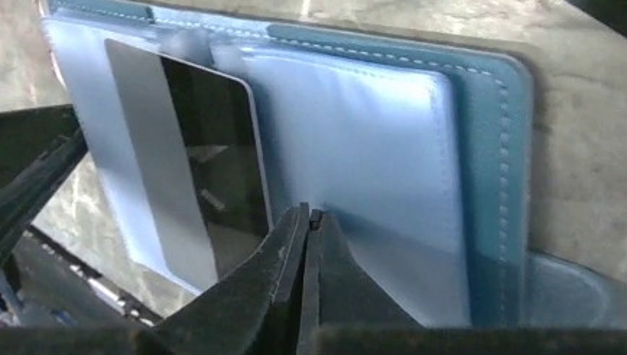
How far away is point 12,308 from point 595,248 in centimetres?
44.3

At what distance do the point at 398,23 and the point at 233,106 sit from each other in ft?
0.160

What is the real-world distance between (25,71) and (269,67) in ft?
0.492

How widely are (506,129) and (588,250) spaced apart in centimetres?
2.7

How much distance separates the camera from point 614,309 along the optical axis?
11.5 cm

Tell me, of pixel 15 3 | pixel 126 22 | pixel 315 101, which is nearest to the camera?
pixel 315 101

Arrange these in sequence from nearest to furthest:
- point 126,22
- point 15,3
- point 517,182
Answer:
point 517,182
point 126,22
point 15,3

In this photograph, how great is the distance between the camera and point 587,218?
0.357 ft

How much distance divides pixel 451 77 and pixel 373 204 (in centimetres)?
3.7

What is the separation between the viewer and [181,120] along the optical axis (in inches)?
6.46

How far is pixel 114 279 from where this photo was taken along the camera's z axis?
29.8 centimetres

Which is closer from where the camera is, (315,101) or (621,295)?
(621,295)

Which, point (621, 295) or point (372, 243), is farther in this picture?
point (372, 243)

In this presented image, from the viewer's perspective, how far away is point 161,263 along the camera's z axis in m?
0.220

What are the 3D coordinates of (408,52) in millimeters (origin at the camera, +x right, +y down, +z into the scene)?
(17, -23, 114)

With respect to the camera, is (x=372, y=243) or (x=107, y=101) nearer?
(x=372, y=243)

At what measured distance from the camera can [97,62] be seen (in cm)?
17.5

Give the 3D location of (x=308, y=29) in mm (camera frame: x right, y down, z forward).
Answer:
(-1, -31, 129)

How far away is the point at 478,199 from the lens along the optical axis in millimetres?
120

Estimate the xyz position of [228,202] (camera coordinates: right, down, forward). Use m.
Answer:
(-0.023, 0.007, 0.171)

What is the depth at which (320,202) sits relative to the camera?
0.149 m

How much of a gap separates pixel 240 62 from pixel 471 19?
0.057 meters

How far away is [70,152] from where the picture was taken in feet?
0.679
